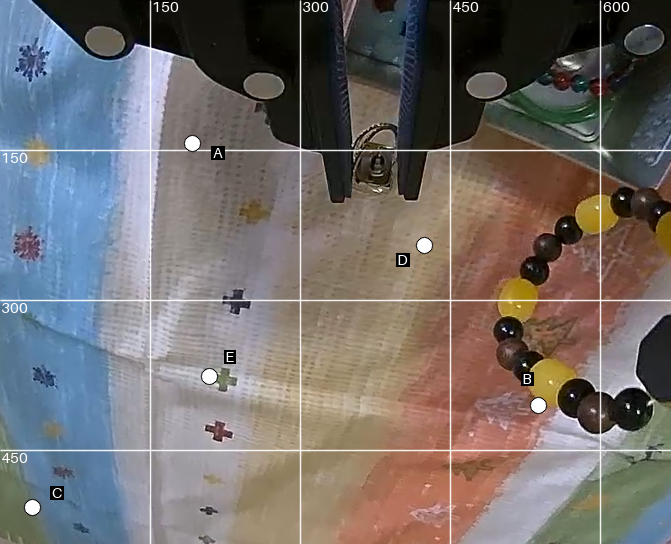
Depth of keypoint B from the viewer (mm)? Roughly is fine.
Roughly 328 millimetres
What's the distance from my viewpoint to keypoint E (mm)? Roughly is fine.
Roughly 315 millimetres
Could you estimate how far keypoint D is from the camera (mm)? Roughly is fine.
Roughly 271 millimetres
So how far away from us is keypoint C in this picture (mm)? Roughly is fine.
Roughly 438 millimetres
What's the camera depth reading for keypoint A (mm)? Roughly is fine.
Roughly 236 millimetres
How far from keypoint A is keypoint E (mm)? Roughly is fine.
Roughly 151 millimetres
